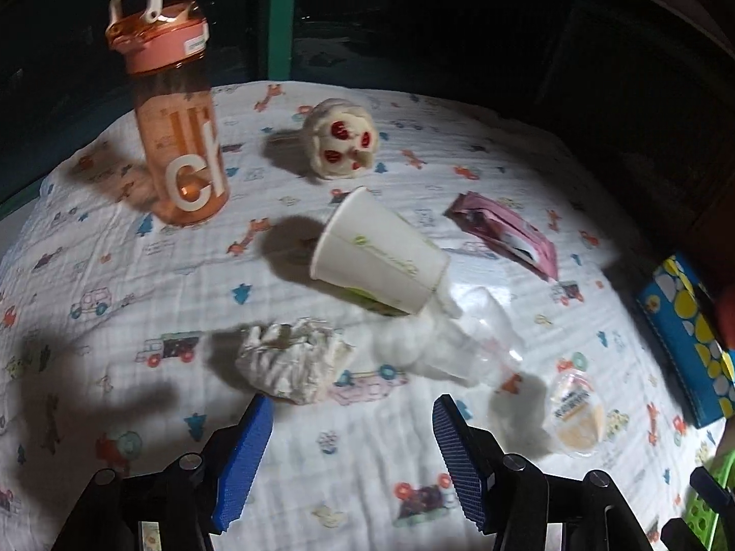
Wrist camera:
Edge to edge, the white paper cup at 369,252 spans eight centimetres.
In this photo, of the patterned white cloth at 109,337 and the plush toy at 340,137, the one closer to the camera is the patterned white cloth.
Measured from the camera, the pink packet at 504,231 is twenty-eight centimetres away.
